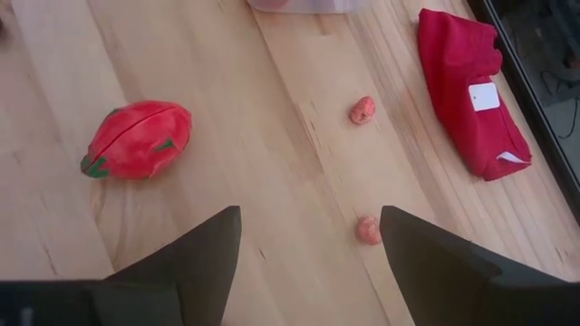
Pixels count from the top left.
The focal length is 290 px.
Would tapping the red cloth at (459,55) from the left move it closer to the middle of the image?
no
Which side of the red cloth at (459,55) do I nudge, right or left, so it ends up farther from the middle of the image?
left
